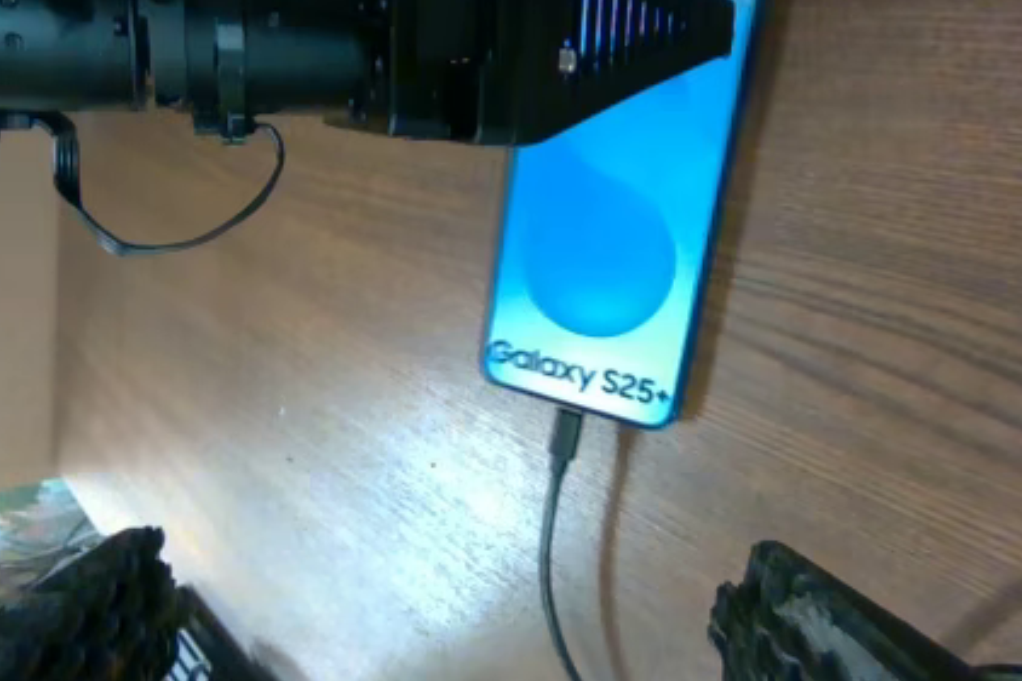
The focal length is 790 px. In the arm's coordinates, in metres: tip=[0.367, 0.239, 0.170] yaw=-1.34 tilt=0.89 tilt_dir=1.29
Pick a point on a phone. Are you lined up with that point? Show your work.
Phone: at (613, 195)
Where the gripper would land if lowered vertically: (940, 398)
Offset right in the image ≈ -0.103 m
Offset up in the image ≈ 0.061 m
Image right, in the arm's axes = (cos(yaw), sin(yaw)) = (cos(-1.34), sin(-1.34)) = (0.229, -0.973)
Image up, in the arm's axes = (-sin(yaw), cos(yaw)) = (0.973, 0.229)
Move = offset right × image right + offset up × image up = -0.103 × (0.229, -0.973) + 0.061 × (0.973, 0.229) = (0.036, 0.114) m
Goal = tip + move = (0.367, 0.239) + (0.036, 0.114) = (0.403, 0.353) m
Distance to move = √(0.036² + 0.114²) = 0.120 m
Lined up (within 0.02 m)? 0.120 ≥ 0.02, so no
